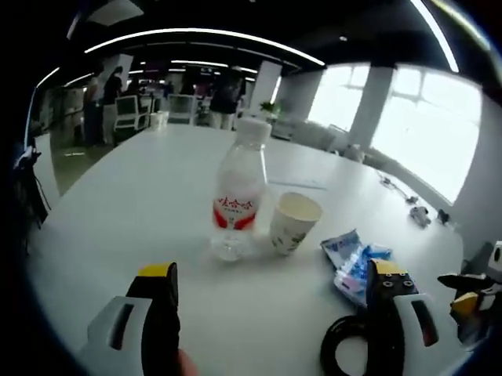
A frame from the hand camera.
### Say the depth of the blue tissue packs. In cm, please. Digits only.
23.3

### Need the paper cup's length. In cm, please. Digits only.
9.4

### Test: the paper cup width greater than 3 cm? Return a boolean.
true

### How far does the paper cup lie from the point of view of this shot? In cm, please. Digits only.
20.3

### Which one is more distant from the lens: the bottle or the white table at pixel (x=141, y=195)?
white table

